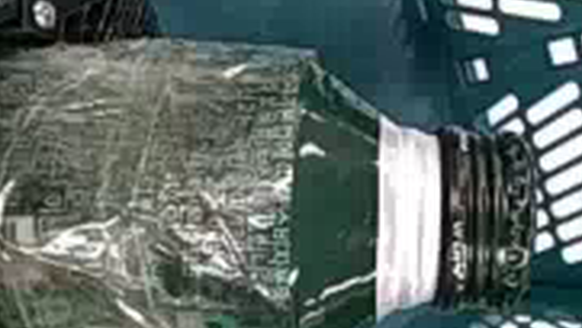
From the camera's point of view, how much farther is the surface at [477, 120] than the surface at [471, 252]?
Approx. 26 cm
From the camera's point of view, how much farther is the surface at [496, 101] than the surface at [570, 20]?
Approx. 6 cm
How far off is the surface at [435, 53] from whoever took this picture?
Approx. 41 cm
